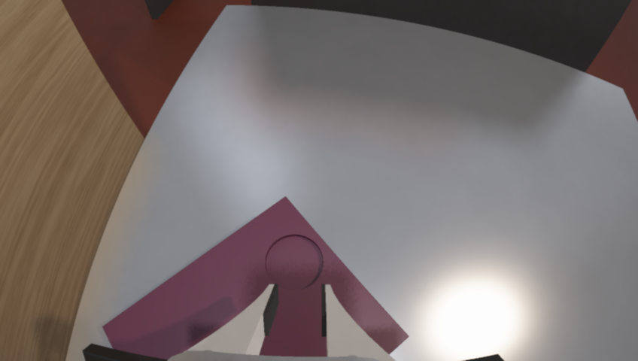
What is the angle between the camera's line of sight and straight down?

29 deg

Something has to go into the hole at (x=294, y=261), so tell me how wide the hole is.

1.4 inches

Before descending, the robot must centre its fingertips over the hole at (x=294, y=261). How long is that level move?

1.1 inches

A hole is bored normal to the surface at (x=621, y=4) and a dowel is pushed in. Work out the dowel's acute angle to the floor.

0 deg

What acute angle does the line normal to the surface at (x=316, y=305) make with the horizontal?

90 deg

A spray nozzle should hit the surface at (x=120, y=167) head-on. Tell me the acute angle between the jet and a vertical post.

90 deg

